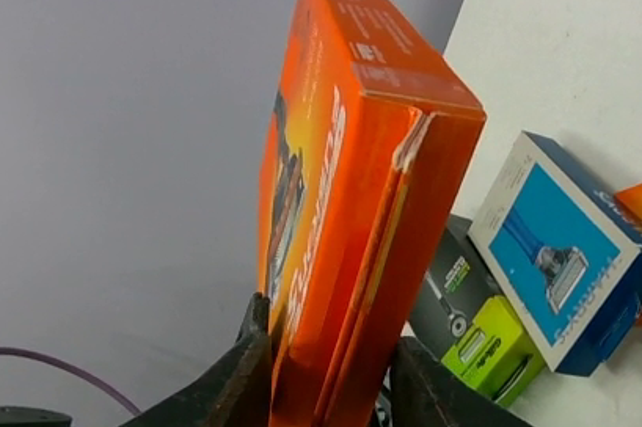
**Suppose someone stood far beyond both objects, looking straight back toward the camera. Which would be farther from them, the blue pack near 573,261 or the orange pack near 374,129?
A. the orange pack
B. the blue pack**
A. the orange pack

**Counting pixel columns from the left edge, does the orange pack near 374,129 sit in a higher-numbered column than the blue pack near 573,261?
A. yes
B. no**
B. no

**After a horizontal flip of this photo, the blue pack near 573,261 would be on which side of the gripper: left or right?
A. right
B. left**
B. left

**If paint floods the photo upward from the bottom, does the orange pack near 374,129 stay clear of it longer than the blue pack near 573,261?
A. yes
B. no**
A. yes

